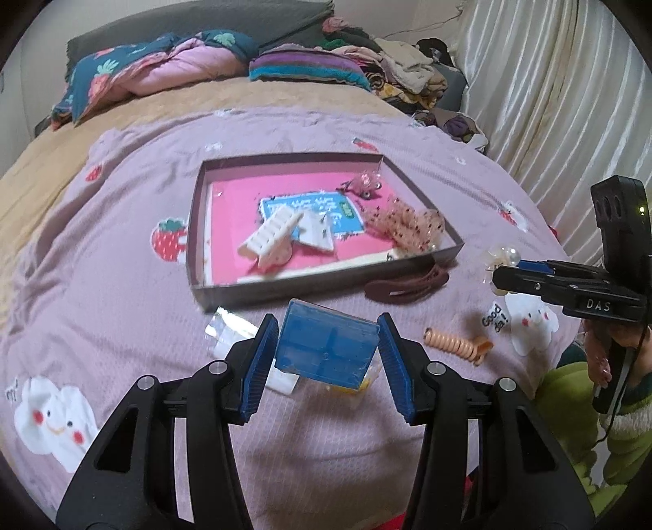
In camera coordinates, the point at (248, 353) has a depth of 8 centimetres.
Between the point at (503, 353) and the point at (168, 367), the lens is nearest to the point at (168, 367).
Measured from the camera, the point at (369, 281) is 25 centimetres away.
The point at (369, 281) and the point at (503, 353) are 19 centimetres apart.
